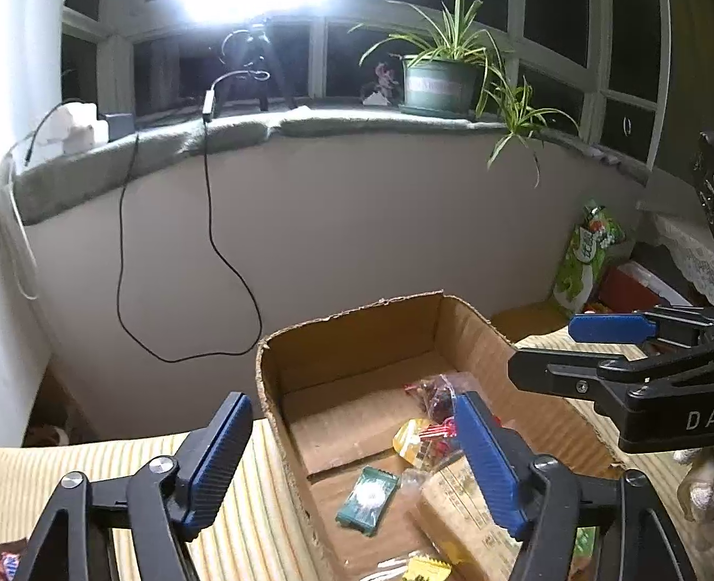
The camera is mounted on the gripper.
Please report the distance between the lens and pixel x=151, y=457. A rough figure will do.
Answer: around 20 cm
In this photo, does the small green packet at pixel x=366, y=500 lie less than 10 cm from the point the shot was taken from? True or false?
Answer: false
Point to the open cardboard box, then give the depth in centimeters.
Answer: x=350, y=315, 26 cm
